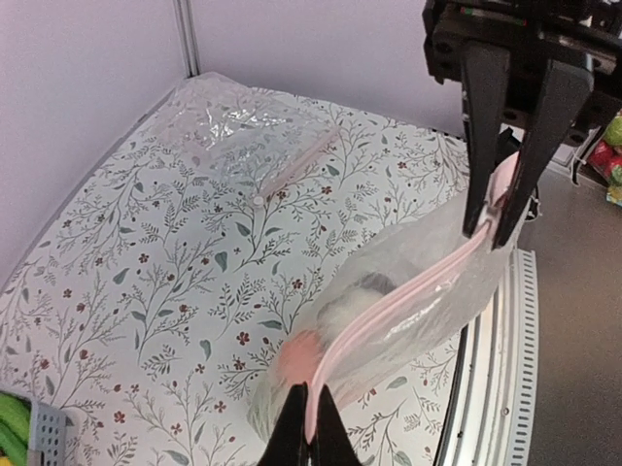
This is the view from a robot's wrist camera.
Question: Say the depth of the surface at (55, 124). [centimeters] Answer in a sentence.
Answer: The range from the camera to the surface at (55, 124) is 46.5 centimeters.

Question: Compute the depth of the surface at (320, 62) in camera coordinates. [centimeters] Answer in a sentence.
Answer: Seen from the camera, the surface at (320, 62) lies at a depth of 70.5 centimeters.

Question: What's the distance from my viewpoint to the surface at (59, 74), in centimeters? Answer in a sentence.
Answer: The surface at (59, 74) has a depth from the camera of 43.3 centimeters.

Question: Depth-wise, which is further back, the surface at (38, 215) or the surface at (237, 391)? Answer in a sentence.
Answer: Of the surface at (38, 215) and the surface at (237, 391), the more distant from the viewpoint is the surface at (38, 215).

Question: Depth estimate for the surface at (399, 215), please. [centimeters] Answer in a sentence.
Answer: The z-distance from the camera to the surface at (399, 215) is 52.8 centimeters.

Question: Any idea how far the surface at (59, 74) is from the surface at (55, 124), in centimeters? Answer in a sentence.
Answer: The distance separating the surface at (59, 74) and the surface at (55, 124) is roughly 9.4 centimeters.

